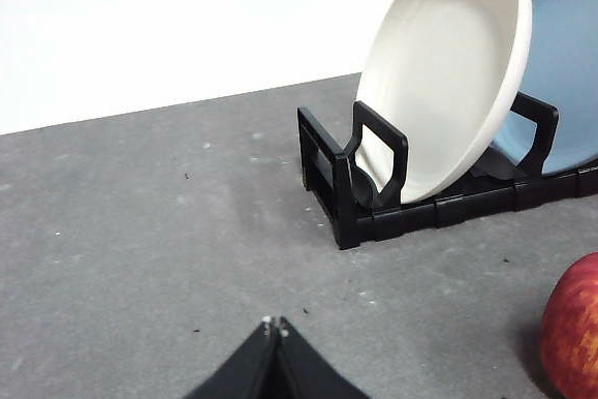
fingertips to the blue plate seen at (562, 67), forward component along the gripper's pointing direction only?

321 millimetres along the approach axis.

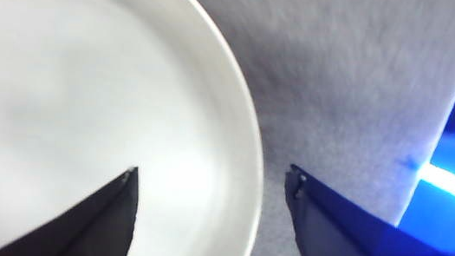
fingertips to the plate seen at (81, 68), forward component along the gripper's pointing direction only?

71 millimetres along the approach axis.

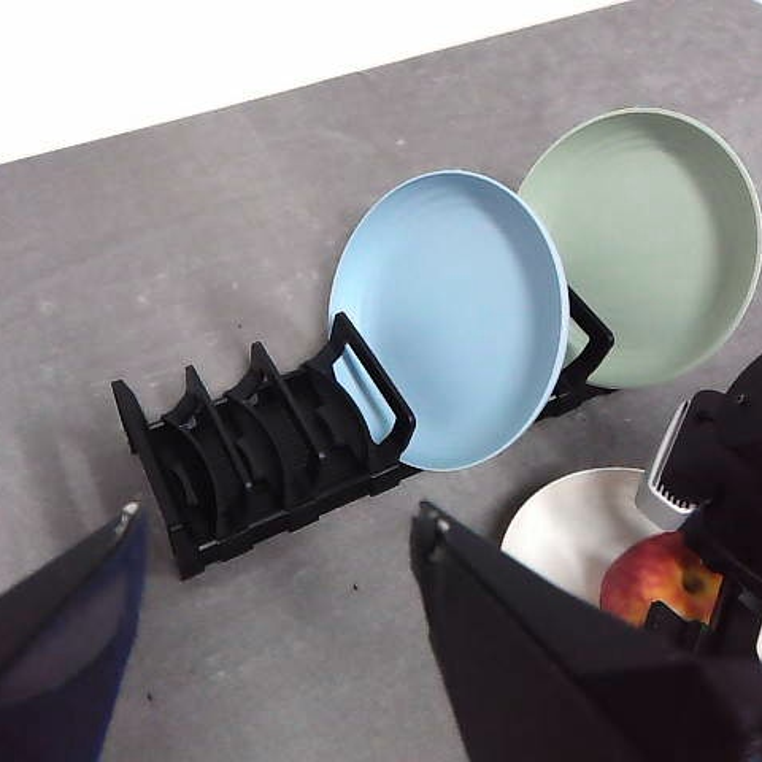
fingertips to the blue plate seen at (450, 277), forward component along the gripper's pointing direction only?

387 millimetres along the approach axis.

